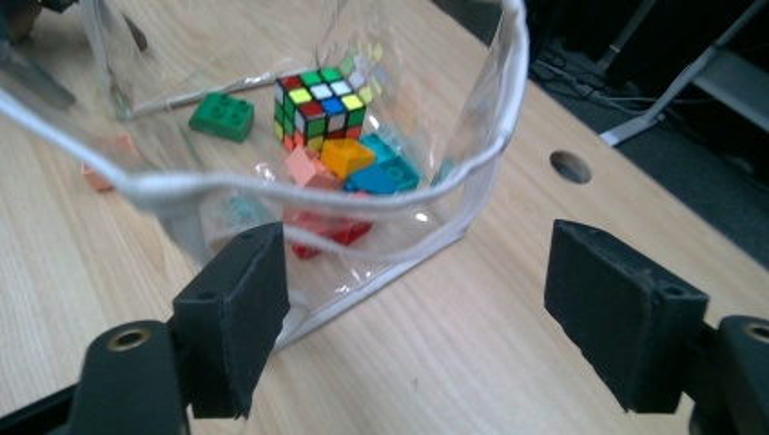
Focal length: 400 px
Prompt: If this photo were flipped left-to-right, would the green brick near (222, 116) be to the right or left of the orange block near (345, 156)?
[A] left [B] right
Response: [B] right

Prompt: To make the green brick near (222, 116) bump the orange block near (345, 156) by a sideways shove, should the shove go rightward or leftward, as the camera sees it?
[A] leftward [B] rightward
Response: [B] rightward

